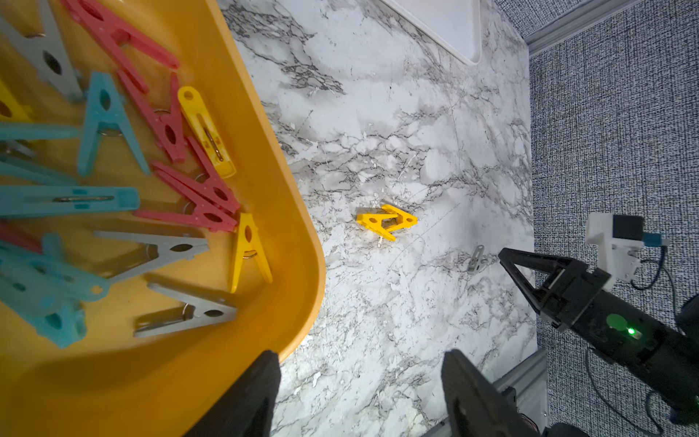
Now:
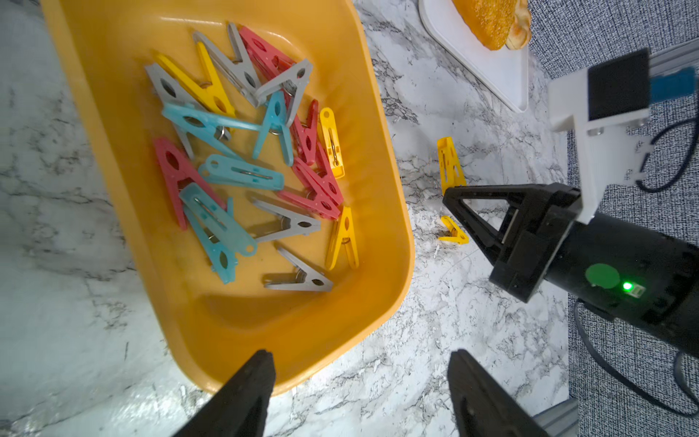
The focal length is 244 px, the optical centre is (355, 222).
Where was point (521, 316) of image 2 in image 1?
[485, 285]
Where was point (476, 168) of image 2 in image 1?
[423, 136]
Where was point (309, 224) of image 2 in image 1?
[189, 246]
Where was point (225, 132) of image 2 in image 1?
[16, 148]
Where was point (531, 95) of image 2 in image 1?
[486, 43]
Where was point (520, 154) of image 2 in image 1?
[476, 113]
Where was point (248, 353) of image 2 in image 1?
[106, 431]
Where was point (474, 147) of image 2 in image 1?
[420, 113]
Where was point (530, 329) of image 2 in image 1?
[495, 295]
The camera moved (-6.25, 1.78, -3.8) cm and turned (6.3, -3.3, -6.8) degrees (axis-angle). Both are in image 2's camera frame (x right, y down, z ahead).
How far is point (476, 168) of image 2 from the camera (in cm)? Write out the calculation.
Same point in image 1: (423, 136)
Lens distortion: small
Without the rotation = (423, 136) rotated by (-6.3, 3.3, 6.8) degrees = (444, 173)
Parallax in x = 444 - 476 = -32 px
Pixels from centre = 444 - 355 = 89 px
Depth = (focal length * move right - pixels from centre * move ahead) / parallax = (244 * (-6.25) - 89 * (-3.8)) / (-32) = (-1525 - (-338.2)) / (-32) = -1186.8 / (-32) = 37.1 cm
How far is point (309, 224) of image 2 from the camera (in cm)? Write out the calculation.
Same point in image 1: (189, 246)
Lens distortion: small
Without the rotation = (189, 246) rotated by (-6.3, 3.3, 6.8) degrees = (204, 253)
Parallax in x = 204 - 309 = -105 px
Pixels from centre = 204 - 355 = -151 px
Depth = (focal length * move right - pixels from centre * move ahead) / parallax = (244 * (-6.25) - (-151) * (-3.8)) / (-105) = (-1525 - 573.8) / (-105) = -2098.8 / (-105) = 20.0 cm
